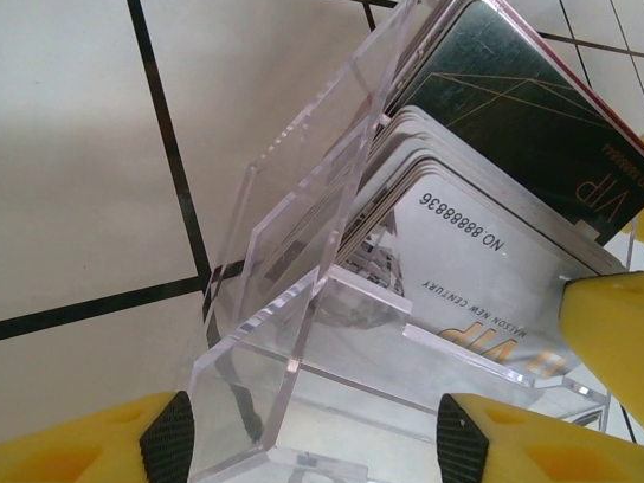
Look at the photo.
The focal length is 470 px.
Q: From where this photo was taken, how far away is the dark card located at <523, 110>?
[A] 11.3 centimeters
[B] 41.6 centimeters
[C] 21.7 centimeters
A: [A] 11.3 centimeters
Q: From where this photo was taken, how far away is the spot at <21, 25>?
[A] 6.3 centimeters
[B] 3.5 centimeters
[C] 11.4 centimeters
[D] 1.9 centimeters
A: [C] 11.4 centimeters
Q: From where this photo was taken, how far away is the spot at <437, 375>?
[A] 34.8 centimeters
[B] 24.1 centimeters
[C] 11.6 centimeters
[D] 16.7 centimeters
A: [C] 11.6 centimeters
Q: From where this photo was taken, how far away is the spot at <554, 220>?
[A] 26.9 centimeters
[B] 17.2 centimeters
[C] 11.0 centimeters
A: [C] 11.0 centimeters
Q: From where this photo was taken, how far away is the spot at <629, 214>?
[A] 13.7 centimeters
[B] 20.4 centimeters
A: [A] 13.7 centimeters
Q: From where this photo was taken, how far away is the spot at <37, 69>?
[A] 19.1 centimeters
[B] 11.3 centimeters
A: [B] 11.3 centimeters
